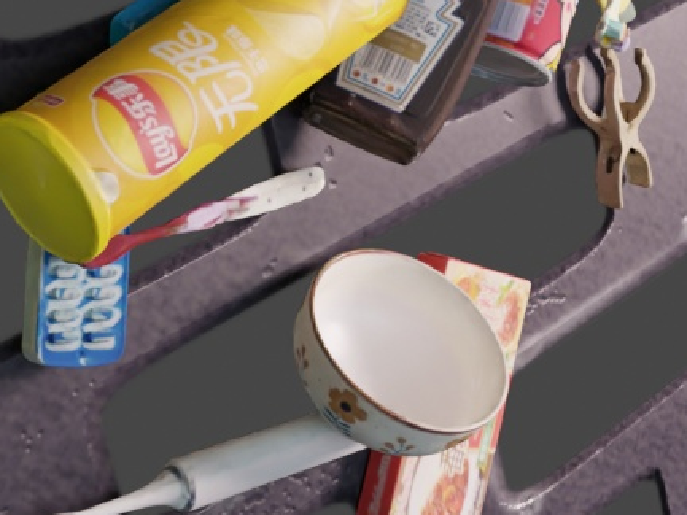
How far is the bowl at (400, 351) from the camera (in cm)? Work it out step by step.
Opposite edges: (293, 351), (504, 353)
Physical span ≈ 10.9 cm
Span in pixels = sqrt((504 - 293)^2 + (353 - 351)^2) = 211 px
Focal length ≈ 1460 px
Distance from the camera = focal length * physical span / span in pixels = 1460 * 10.9 / 211 = 75.4 cm
